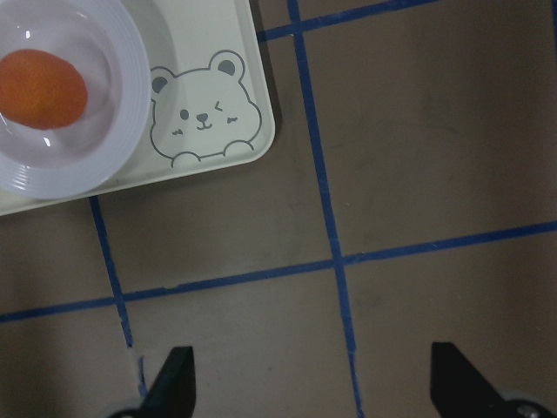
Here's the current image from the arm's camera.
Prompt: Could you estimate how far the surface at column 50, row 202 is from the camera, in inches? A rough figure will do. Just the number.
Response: 17

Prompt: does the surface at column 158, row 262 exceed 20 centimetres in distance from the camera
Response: yes

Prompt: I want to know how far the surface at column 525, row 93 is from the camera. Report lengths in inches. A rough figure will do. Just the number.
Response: 15

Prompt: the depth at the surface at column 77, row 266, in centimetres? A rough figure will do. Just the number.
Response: 45

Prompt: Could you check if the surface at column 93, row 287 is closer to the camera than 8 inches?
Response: no

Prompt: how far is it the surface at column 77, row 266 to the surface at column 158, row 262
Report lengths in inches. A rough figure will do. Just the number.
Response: 4

